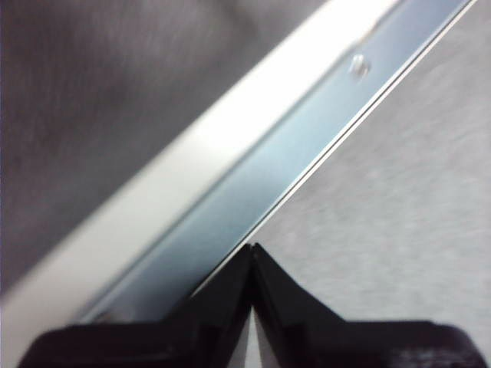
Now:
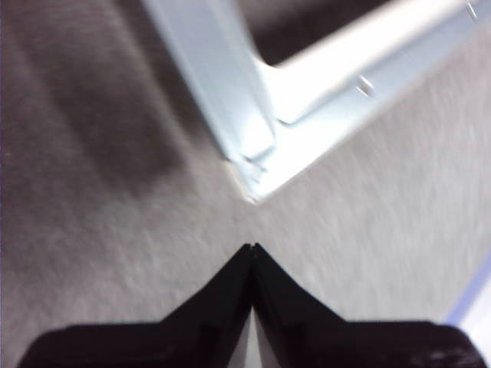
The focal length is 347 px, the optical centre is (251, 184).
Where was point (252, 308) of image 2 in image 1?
on the gripper
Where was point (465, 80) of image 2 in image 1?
[439, 139]
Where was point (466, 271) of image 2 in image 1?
out of view
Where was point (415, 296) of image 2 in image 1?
out of view
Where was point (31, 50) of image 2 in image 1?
out of view
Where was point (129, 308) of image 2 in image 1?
out of view
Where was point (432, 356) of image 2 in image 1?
on the gripper
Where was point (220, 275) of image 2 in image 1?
on the gripper
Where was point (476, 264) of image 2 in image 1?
out of view
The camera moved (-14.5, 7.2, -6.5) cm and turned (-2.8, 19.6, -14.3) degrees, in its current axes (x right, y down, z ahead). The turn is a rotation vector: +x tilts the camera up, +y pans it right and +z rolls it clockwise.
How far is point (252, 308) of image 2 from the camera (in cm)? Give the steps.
In image 1: it moves with the camera, so can't triangulate
Depth ≈ 11.9 cm
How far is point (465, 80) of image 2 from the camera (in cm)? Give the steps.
In image 1: (439, 139)
Lens distortion: small
Corrected for the turn = (439, 139) rotated by (2.8, -19.6, 14.3) degrees = (313, 157)
Disparity in x = 313 - 465 = -152 px
Pixels from centre = 313 - 251 = 62 px
Depth = (focal length * move right - pixels from centre * move ahead) / disparity = (347 * (-14.5) - 62 * (-6.5)) / (-152) = (-5031.5 - (-403)) / (-152) = -4628.5 / (-152) = 30.5 cm
